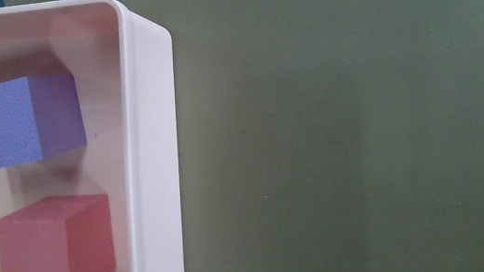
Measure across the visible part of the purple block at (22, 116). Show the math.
True span ≈ 6.0 cm
Endpoints: (15, 79), (31, 161)
Span in the image = √((31 - 15)² + (161 - 79)²) = 84 px
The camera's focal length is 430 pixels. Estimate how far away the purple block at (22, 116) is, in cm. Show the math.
Distance from the camera = focal length × true span / span in the image = 430 × 6.0 / 84 = 30.7 cm
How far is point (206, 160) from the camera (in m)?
0.343
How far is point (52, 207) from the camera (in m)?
0.343
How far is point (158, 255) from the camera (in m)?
0.288
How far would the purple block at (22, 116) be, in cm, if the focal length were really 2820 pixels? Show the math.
Distance from the camera = focal length × true span / span in the image = 2820 × 6.0 / 84 = 201.4 cm
